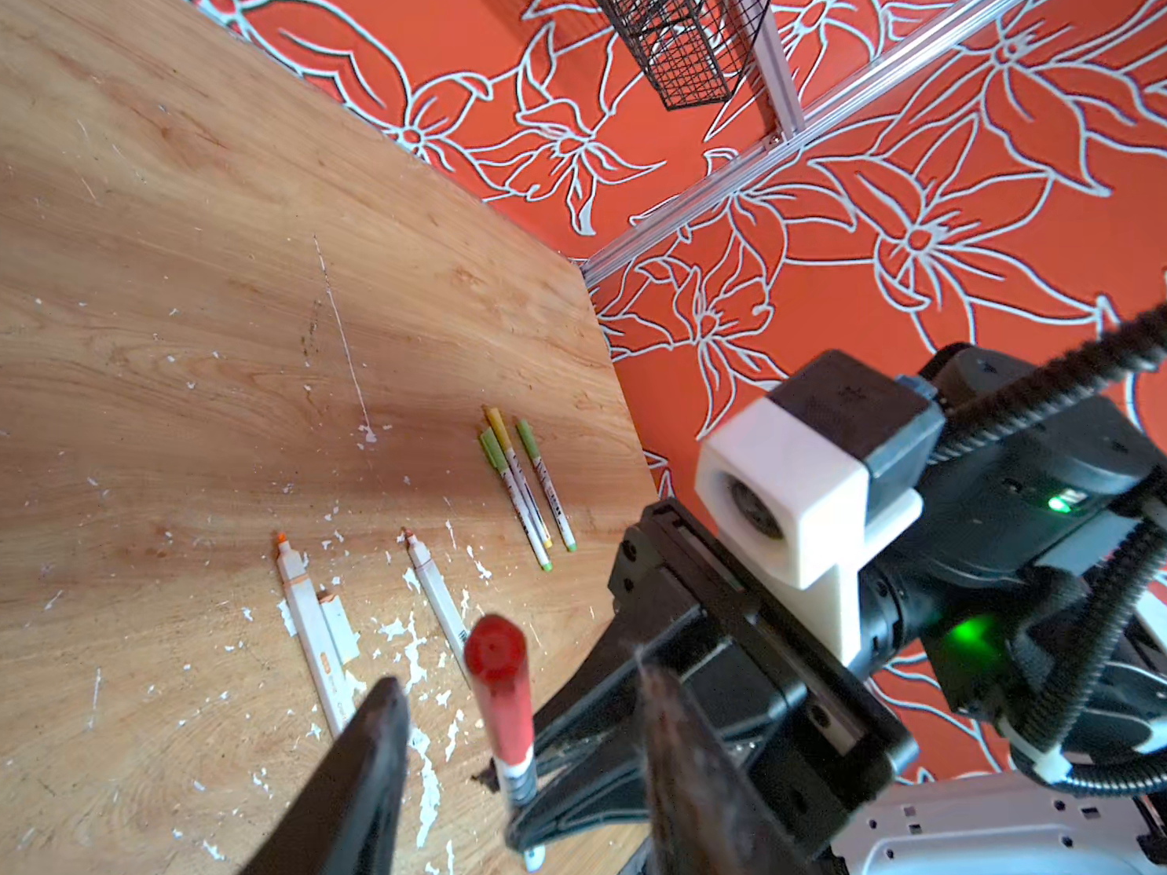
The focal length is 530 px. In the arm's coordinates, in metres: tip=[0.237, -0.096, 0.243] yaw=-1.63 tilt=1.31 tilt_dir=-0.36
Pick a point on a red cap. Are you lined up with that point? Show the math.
Red cap: pixel (497, 641)
Going straight down, the gripper lands at: (73, 812)
Offset right in the image ≈ 0.000 m
Offset up in the image ≈ 0.011 m
Image right, in the arm's axes = (cos(yaw), sin(yaw)) = (cos(-1.63), sin(-1.63)) = (-0.059, -0.998)
Image up, in the arm's axes = (-sin(yaw), cos(yaw)) = (0.998, -0.059)
Move = offset right × image right + offset up × image up = 0.000 × (-0.059, -0.998) + 0.011 × (0.998, -0.059) = (0.011, -0.001) m
New position = tip + move = (0.237, -0.096) + (0.011, -0.001) = (0.248, -0.097) m
Length of the move = √(0.011² + (-0.001)²) = 0.011 m
Lined up (within 0.02 m)? 0.011 < 0.02, so yes
